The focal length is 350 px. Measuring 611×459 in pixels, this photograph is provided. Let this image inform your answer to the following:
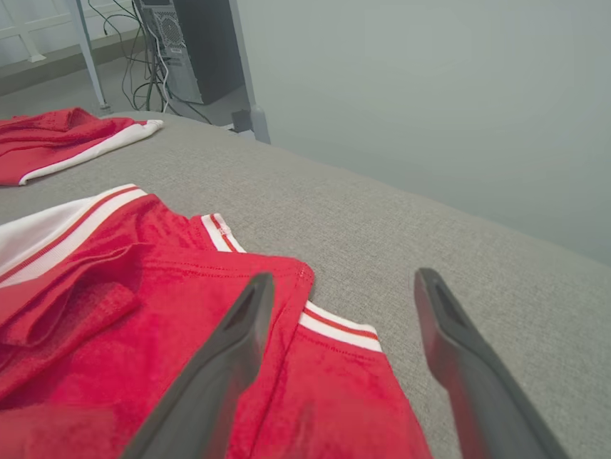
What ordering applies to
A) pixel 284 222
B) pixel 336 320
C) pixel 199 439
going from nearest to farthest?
pixel 199 439, pixel 336 320, pixel 284 222

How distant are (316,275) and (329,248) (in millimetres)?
30

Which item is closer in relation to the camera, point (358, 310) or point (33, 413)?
point (33, 413)

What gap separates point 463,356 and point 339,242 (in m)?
0.191

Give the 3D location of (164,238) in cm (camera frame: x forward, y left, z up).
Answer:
(25.8, 9.9, -0.7)

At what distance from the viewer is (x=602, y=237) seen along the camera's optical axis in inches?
18.31

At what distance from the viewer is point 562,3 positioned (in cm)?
37.5

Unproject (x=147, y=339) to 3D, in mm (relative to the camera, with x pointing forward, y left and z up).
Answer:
(195, 85, -60)

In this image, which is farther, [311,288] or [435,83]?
[435,83]

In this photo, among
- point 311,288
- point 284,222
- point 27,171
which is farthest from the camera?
point 27,171

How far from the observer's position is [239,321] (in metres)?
0.088

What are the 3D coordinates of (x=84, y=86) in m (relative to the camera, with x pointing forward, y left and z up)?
(1.973, 1.150, 0.745)

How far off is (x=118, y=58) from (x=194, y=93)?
1214 mm

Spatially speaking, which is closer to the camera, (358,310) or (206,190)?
(358,310)

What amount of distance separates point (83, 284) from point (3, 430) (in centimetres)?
8.5

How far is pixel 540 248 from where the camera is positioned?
24.8 centimetres

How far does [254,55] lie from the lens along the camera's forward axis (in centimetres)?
77.8

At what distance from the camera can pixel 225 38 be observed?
59.61 inches

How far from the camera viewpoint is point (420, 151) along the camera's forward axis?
609 mm

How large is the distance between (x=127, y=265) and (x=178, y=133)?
275 mm

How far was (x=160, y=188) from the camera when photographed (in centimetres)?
34.2

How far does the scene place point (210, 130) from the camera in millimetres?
461

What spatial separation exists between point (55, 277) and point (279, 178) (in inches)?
8.10
